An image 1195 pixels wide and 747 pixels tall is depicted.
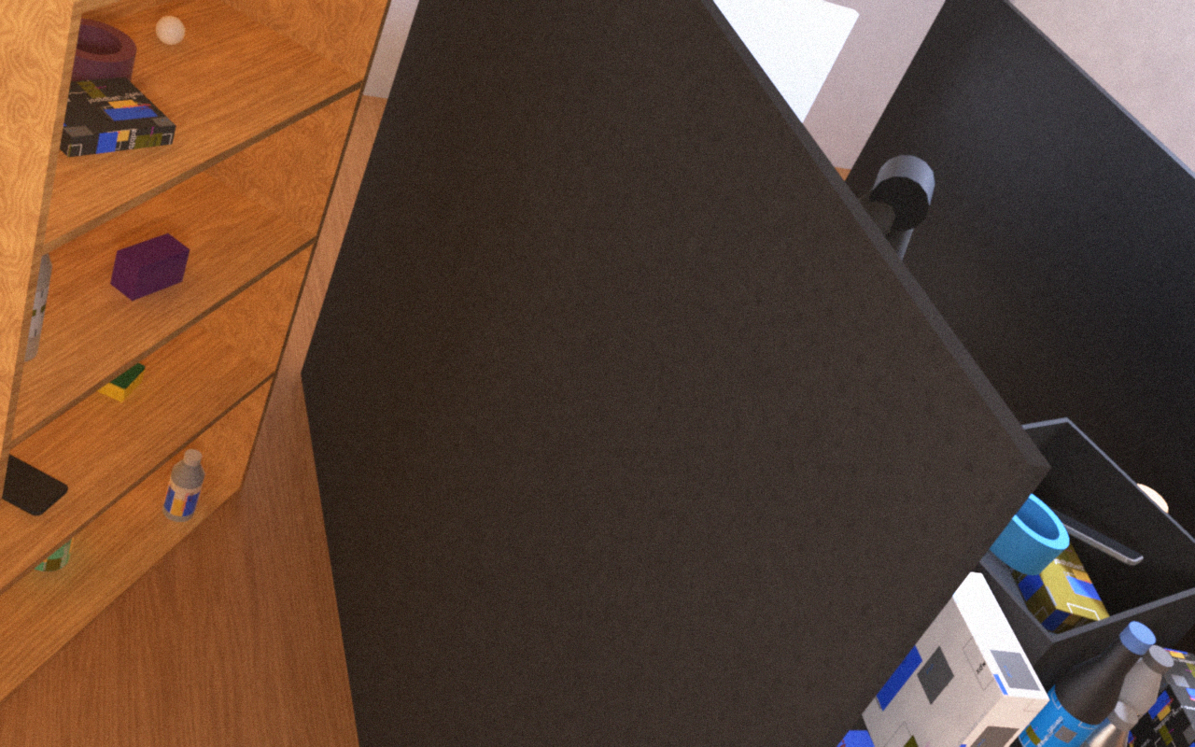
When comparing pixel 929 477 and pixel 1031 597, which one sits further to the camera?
pixel 1031 597

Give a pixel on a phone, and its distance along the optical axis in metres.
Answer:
[1098,540], 1.653 metres

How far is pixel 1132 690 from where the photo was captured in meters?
1.473

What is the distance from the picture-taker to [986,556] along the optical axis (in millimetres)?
1798

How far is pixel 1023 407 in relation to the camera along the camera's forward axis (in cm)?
237.1

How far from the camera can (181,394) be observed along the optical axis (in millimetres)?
2237

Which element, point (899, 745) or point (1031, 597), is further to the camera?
point (1031, 597)

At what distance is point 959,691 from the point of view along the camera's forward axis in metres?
1.327

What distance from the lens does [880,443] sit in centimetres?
106.6

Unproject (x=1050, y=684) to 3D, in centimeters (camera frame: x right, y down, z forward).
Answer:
(52.1, 35.8, 152.9)

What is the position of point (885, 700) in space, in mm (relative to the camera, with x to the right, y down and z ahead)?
(311, 353, 1434)

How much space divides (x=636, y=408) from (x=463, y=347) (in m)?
0.579

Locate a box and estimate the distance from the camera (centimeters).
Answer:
(959,681), 133.0 centimeters

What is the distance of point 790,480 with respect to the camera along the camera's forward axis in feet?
3.851

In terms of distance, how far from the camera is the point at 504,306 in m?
1.844

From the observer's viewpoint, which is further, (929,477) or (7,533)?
(7,533)

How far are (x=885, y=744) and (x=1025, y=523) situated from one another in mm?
375

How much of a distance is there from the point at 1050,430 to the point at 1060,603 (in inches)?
12.33

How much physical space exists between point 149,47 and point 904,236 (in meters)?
1.100
